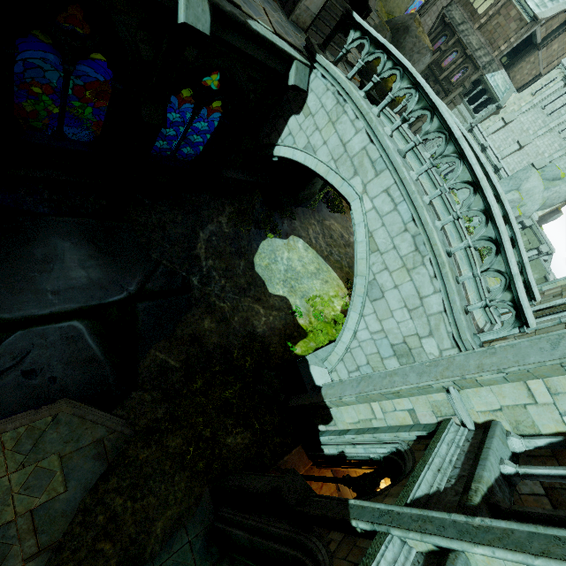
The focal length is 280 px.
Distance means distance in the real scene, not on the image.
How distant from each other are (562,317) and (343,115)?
23.5ft

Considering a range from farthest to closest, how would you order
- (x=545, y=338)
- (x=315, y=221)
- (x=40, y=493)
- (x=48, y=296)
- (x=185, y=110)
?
(x=185, y=110), (x=315, y=221), (x=48, y=296), (x=40, y=493), (x=545, y=338)

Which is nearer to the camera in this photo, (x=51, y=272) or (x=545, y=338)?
(x=545, y=338)

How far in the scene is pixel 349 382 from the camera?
321 inches

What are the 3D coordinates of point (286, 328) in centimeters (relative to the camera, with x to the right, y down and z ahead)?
(16, 184, 1145)

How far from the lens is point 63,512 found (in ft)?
19.0

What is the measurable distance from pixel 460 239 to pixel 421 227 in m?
3.17

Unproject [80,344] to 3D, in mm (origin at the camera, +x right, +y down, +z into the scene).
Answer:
(-5283, 1607, 7398)

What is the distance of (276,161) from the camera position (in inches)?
394

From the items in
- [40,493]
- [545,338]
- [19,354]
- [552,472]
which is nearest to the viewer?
[552,472]

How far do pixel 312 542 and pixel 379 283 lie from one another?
18.5 feet

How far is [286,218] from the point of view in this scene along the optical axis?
1477cm

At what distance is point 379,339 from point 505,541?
478 cm

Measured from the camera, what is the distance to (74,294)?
7773 mm

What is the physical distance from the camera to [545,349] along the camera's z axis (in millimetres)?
5066

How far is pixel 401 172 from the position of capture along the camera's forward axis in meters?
6.69

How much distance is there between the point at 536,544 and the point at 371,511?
2.17 m

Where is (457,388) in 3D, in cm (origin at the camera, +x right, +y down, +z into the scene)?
(390, 236, 632)

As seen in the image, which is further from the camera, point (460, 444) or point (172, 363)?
point (172, 363)

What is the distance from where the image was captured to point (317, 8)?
329 inches

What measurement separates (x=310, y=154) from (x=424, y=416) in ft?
25.5

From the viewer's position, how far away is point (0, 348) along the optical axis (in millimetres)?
6418
